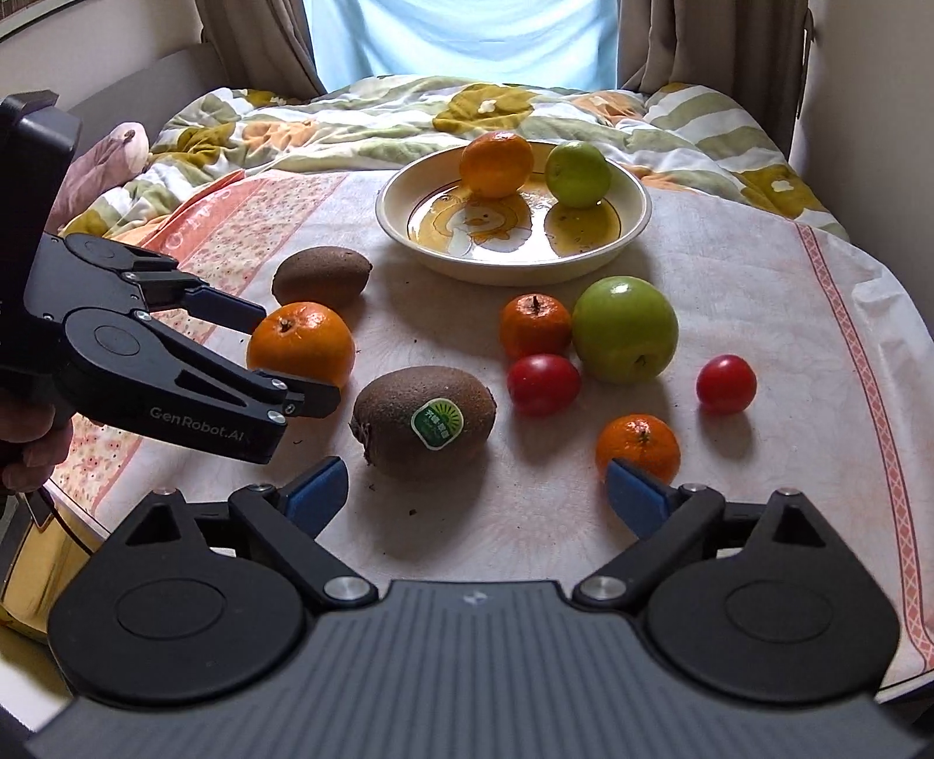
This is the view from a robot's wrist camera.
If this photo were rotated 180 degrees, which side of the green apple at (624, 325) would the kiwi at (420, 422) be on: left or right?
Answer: Right
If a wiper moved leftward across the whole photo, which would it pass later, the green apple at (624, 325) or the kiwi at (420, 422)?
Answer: The kiwi
